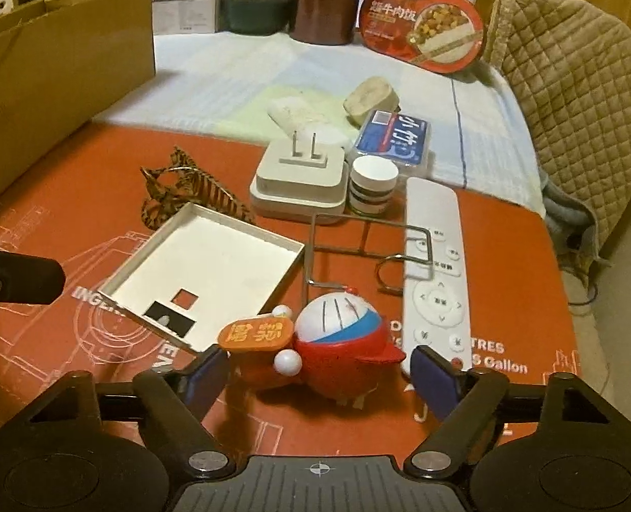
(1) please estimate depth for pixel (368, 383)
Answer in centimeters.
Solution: Pixel (368, 383) sits about 14.2 cm away.
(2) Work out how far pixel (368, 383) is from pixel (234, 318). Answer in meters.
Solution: Roughly 0.081 m in a straight line.
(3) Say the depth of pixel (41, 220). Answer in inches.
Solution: Roughly 9.0 in from the viewpoint.
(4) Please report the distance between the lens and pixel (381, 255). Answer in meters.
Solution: Approximately 0.232 m.
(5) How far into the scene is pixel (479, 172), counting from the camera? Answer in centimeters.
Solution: Depth: 31.7 cm.
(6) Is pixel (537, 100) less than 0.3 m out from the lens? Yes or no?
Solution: no
